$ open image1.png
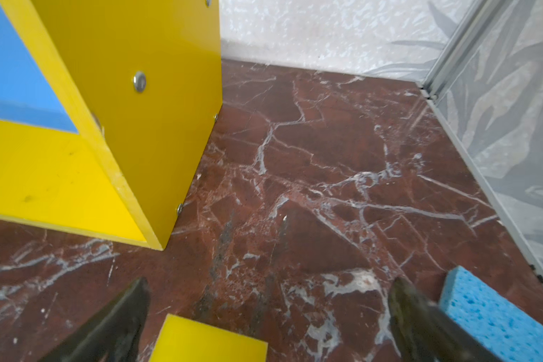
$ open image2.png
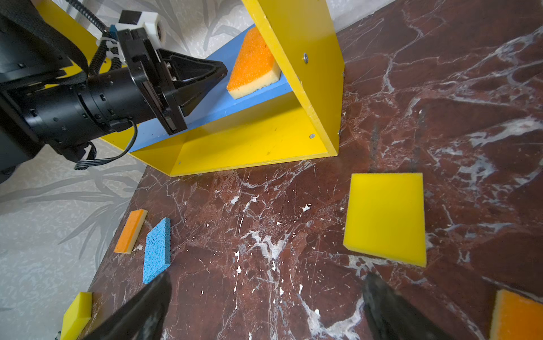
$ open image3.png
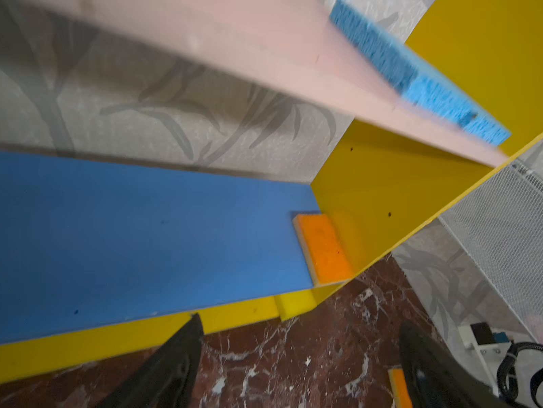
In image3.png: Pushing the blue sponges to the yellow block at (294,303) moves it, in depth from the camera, farther
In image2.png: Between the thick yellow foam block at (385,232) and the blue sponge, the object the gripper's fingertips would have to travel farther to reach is the blue sponge.
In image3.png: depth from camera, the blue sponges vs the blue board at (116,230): closer
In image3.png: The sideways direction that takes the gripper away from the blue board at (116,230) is right.
